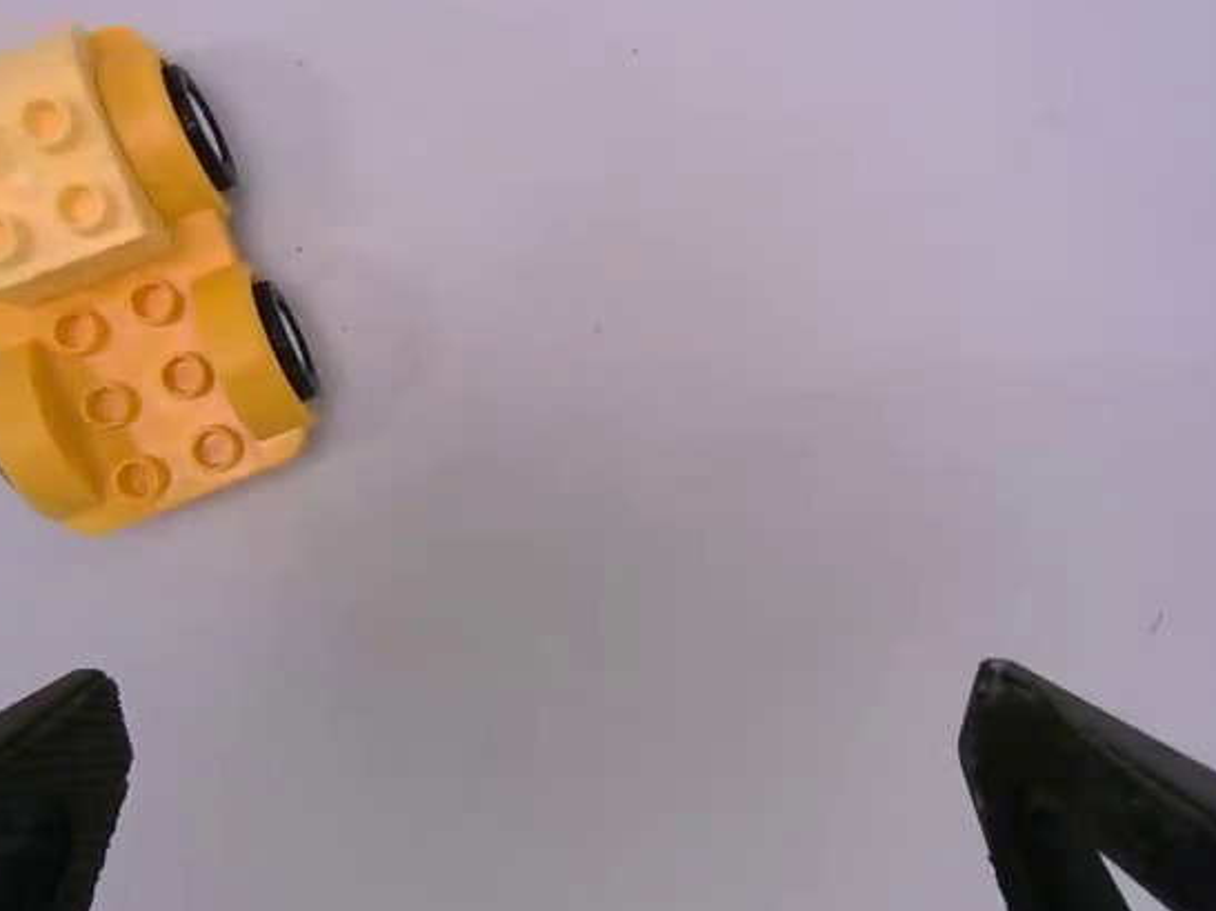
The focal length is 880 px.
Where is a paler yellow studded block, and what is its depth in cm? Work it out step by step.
Location: (56, 174)
Edge pixels: (6, 53), (185, 501)
Span in pixels = sqrt((185 - 6)**2 + (501 - 53)**2) = 482 px
Actual span ~ 8.8 cm
Distance = focal length * actual span / span in pixels = 880 * 8.8 / 482 = 16.1 cm
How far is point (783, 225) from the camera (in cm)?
20.6
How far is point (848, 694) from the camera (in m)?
0.208
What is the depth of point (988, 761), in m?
0.090
